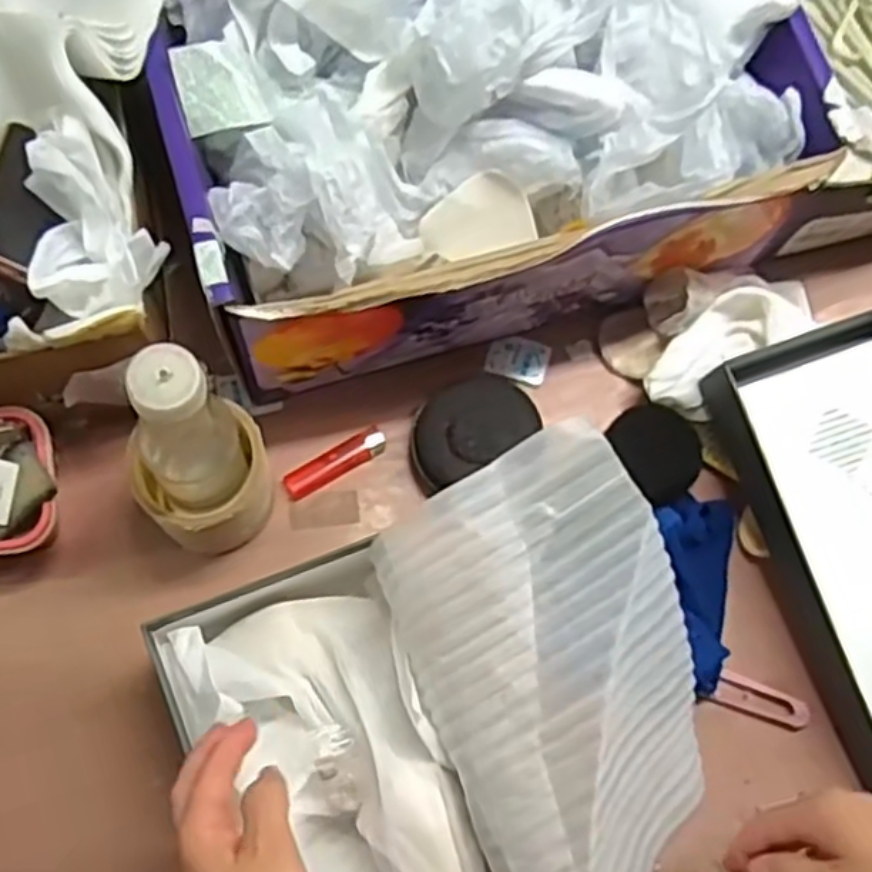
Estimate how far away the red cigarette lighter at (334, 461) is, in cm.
64.0
